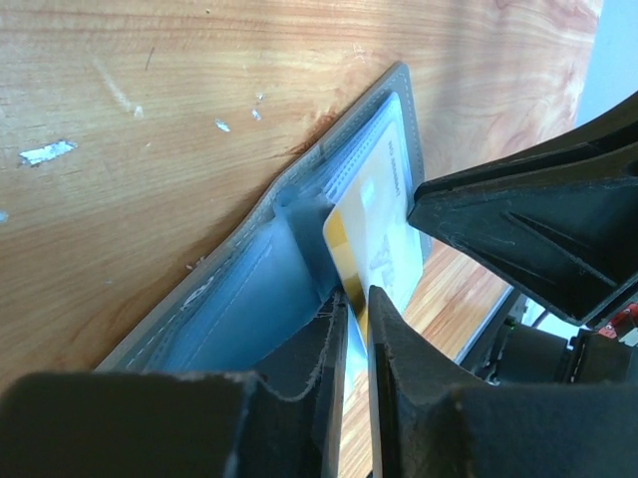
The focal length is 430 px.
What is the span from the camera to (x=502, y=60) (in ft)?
0.811

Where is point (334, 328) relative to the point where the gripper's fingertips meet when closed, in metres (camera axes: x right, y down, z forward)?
(-0.009, 0.002, -0.045)

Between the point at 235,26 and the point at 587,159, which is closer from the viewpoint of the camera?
the point at 235,26

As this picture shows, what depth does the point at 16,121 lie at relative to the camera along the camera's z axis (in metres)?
0.075

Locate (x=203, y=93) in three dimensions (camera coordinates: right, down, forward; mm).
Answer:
(-26, -33, 100)

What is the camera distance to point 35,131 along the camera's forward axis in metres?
0.077

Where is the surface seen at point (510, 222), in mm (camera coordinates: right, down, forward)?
(72, -6, 155)

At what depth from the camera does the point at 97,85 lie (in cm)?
8.3

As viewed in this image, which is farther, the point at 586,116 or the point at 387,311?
the point at 586,116

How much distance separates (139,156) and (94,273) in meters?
0.025

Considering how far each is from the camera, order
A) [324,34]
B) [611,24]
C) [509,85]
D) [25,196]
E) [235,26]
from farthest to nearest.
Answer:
[611,24] → [509,85] → [324,34] → [235,26] → [25,196]

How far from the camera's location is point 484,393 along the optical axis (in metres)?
0.031

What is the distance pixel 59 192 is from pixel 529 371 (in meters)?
0.396

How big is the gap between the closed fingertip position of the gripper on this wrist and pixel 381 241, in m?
0.021

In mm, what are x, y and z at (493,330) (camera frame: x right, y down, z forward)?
(162, 85, 385)

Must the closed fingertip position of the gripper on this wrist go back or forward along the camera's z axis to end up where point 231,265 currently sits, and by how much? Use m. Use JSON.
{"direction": "back", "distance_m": 0.033}

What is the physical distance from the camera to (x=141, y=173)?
9.3 centimetres

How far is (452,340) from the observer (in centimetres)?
31.3

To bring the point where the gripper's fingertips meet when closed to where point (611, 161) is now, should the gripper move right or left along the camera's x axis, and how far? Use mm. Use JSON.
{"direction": "right", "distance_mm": 84}

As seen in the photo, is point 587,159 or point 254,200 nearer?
point 254,200

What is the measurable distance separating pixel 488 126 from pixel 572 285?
0.425 ft

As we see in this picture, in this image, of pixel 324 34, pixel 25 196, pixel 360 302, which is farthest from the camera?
pixel 360 302

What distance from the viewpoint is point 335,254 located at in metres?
0.127

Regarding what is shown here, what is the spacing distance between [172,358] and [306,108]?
3.02 inches

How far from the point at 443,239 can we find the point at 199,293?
10.1 cm

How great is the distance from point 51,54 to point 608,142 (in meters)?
0.167

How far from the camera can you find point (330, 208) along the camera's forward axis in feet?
0.401
